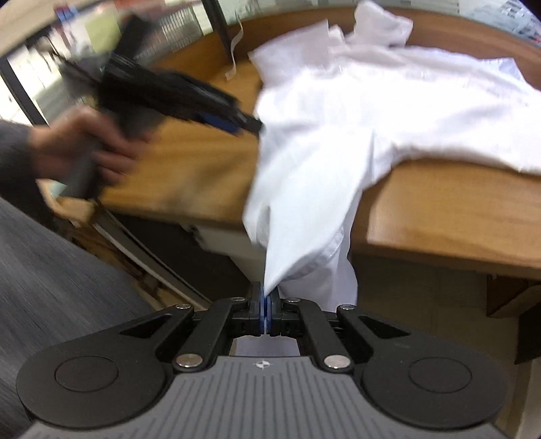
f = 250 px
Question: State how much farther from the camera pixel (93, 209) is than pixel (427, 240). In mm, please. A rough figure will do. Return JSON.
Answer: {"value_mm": 200}

